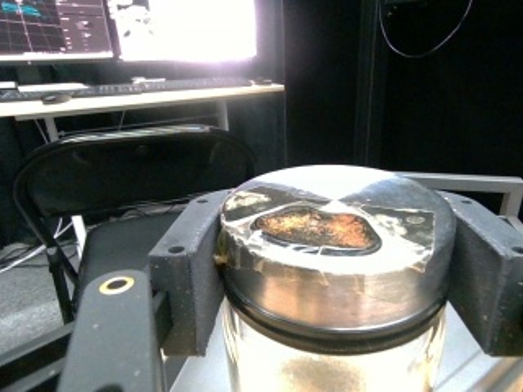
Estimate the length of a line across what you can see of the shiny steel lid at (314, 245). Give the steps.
Real size ≈ 4.8 cm
Edges: (221, 238), (449, 257)
Size in pixels = √((449 − 221)² + (257 − 238)²) = 229 px
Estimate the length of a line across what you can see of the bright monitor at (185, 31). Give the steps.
Real size ≈ 71.9 cm
Edges: (116, 31), (255, 31)
Size in pixels = 255 − 116 = 139 px
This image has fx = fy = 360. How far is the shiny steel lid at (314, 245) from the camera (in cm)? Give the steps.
Distance from the camera = focal length × real size / size in pixels = 360 × 4.8 / 229 = 7.5 cm
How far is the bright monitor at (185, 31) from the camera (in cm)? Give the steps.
Distance from the camera = focal length × real size / size in pixels = 360 × 71.9 / 139 = 186.2 cm
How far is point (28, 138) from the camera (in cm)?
174.2
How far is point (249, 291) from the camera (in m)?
0.072
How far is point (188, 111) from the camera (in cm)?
203.1
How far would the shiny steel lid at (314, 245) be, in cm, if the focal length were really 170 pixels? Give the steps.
Distance from the camera = focal length × real size / size in pixels = 170 × 4.8 / 229 = 3.6 cm
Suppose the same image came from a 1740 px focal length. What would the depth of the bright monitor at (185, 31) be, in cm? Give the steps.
Distance from the camera = focal length × real size / size in pixels = 1740 × 71.9 / 139 = 900.0 cm
